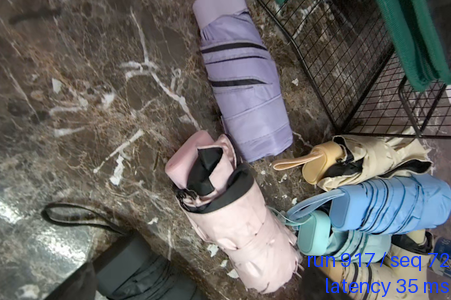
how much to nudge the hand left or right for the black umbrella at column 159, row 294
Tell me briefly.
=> Maybe 3.4 centimetres left.
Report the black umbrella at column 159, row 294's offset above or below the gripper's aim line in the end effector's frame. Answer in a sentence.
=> You need 11.0 centimetres down.
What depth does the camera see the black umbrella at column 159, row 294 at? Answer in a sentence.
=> It's roughly 19.8 centimetres from the lens.
